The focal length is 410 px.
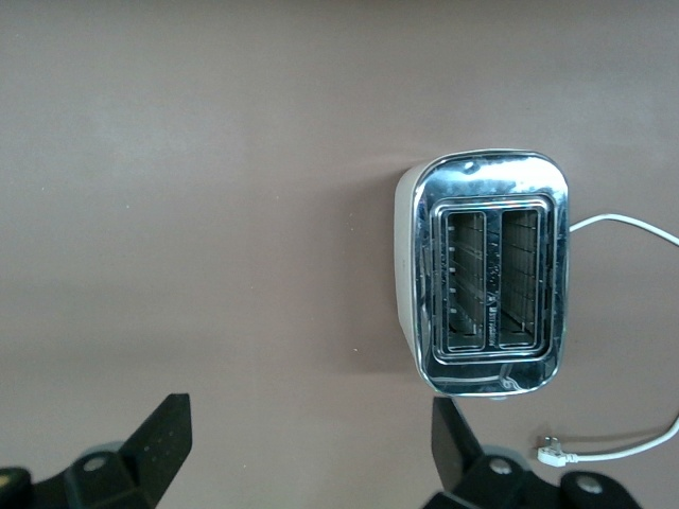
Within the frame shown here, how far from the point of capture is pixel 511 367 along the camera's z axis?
0.413 meters

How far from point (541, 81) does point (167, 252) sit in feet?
1.845

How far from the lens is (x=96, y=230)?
0.577m

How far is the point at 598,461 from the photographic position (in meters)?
0.623

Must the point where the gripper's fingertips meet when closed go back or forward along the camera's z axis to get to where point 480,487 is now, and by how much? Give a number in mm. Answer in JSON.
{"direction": "back", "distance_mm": 67}

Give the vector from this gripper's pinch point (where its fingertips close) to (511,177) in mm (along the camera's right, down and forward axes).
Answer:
(169, -133, 219)

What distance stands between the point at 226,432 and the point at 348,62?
1.846 feet

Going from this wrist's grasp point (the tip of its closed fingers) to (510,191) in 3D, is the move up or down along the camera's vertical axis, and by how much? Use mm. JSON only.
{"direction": "up", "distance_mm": 121}

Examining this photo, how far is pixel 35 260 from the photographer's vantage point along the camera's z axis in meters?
0.585

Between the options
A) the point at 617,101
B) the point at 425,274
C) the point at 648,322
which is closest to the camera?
the point at 425,274

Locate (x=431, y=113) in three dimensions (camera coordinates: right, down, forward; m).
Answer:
(0.119, -0.190, 0.547)

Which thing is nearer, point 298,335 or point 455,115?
point 455,115

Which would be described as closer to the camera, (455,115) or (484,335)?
(484,335)

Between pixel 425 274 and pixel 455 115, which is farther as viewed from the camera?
pixel 455 115

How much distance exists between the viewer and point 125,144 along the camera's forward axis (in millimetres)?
558

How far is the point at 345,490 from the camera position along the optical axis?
2.091ft

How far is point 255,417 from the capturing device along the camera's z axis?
24.38 inches

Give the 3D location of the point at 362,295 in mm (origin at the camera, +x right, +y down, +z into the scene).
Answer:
(29, 56, 587)

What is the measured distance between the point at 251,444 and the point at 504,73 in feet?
2.111

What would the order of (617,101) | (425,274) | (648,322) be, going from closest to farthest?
1. (425,274)
2. (617,101)
3. (648,322)

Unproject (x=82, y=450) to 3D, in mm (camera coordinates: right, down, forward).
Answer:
(-403, 301, 630)

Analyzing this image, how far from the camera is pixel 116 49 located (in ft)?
1.769

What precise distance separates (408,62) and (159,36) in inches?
12.99

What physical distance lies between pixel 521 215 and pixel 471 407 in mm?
333

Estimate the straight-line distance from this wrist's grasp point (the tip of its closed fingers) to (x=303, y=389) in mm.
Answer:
471

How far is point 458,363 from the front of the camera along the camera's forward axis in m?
0.414

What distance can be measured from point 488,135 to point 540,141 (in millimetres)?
71
